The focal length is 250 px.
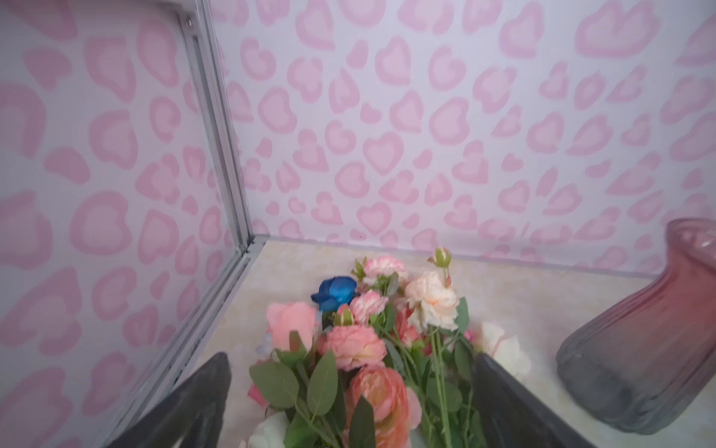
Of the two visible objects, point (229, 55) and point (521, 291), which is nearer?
point (229, 55)

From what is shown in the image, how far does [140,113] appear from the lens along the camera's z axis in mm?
320

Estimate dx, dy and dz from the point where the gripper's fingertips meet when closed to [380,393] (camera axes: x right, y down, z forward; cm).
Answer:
(3.0, 9.4, 13.5)

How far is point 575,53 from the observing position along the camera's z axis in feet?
1.196

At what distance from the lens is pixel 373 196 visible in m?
0.508

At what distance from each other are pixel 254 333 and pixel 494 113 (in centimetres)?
50.0

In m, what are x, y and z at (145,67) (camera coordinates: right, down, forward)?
(-0.260, -0.188, 0.320)

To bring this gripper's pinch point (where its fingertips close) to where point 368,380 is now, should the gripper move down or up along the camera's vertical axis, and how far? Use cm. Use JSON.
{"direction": "down", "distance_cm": 9.0}

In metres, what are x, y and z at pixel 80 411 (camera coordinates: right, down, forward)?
(-0.300, 0.196, 0.279)

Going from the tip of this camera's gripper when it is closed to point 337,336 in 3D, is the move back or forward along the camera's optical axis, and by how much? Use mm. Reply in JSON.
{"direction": "forward", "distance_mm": 180}

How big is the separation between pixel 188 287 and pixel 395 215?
0.404 meters

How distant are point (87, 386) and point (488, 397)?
41.7 cm

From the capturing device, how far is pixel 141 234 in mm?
337

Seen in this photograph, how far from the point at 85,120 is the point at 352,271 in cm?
37.9

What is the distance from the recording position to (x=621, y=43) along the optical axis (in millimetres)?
354

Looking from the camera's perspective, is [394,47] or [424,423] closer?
[424,423]

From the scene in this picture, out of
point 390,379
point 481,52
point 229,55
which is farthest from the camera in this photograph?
point 229,55

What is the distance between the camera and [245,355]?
0.344 m

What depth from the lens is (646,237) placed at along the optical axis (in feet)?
1.605

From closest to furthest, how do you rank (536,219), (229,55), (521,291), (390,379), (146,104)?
(390,379)
(146,104)
(229,55)
(521,291)
(536,219)

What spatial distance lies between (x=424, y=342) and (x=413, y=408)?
0.117m

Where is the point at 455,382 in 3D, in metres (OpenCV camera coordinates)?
(0.131, 0.183, 0.309)

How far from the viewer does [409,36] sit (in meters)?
0.375

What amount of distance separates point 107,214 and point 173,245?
0.114m

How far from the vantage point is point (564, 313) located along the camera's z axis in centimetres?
41.9

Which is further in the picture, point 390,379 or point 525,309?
point 525,309

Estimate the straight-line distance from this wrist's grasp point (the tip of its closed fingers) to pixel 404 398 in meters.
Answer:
0.174
